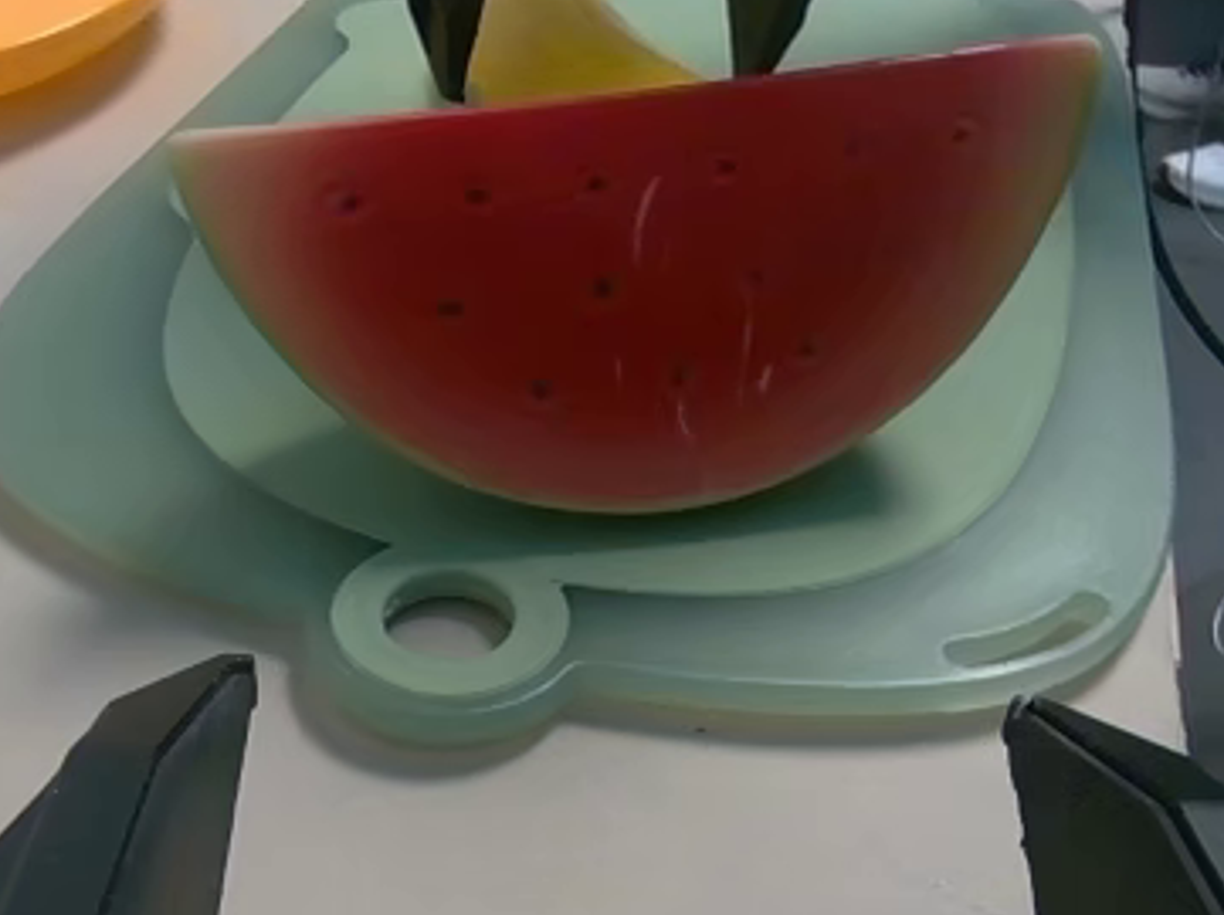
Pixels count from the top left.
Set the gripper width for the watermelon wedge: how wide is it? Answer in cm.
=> 5.8
